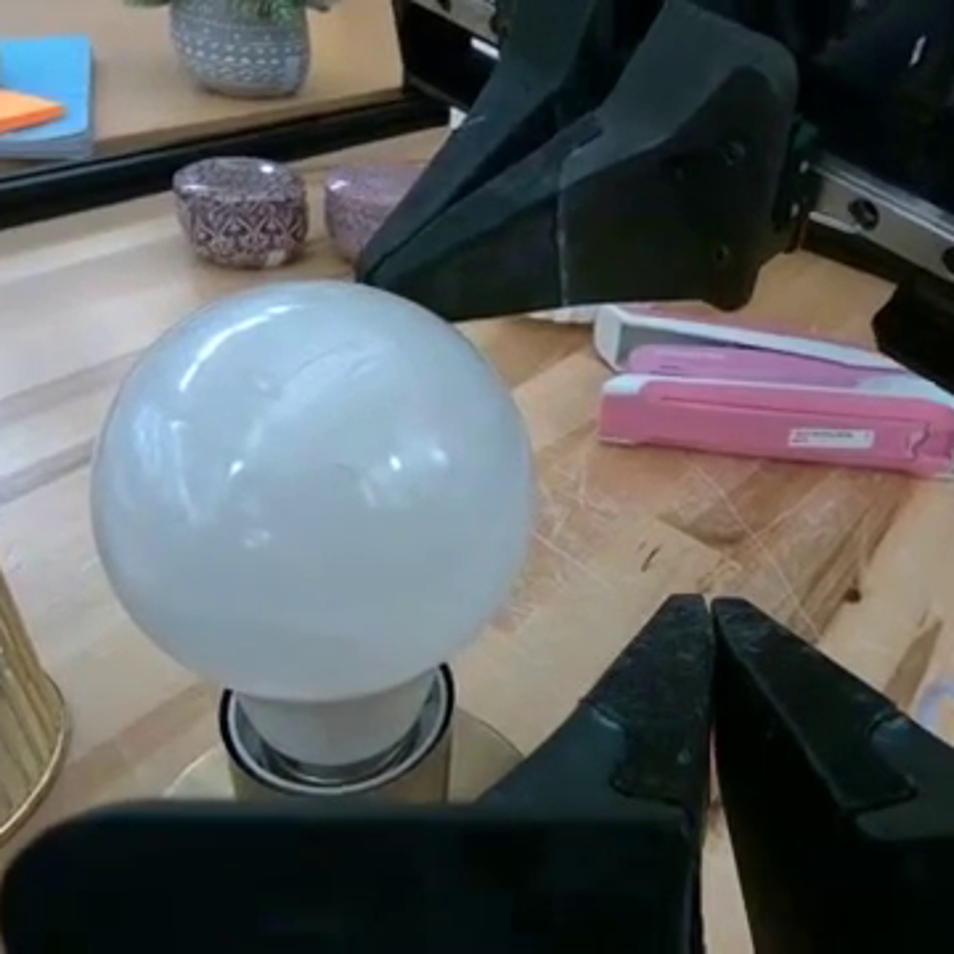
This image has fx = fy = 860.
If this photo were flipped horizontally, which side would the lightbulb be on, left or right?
right
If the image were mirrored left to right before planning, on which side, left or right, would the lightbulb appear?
right
